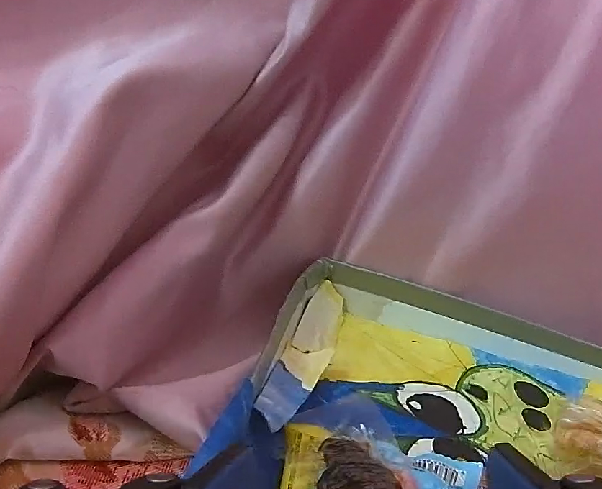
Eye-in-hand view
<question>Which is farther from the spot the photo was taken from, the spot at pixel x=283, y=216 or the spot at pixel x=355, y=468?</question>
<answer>The spot at pixel x=283, y=216</answer>
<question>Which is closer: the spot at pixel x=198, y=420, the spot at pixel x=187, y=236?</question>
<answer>The spot at pixel x=198, y=420</answer>
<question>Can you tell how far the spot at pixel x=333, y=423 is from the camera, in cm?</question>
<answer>Roughly 24.8 centimeters</answer>
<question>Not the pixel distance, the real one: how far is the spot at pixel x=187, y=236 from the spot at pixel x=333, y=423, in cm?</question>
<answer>Roughly 11.2 centimeters</answer>
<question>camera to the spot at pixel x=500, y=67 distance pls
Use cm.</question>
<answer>Roughly 26.2 centimeters</answer>
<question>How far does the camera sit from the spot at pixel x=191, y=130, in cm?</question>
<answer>Roughly 25.6 centimeters</answer>
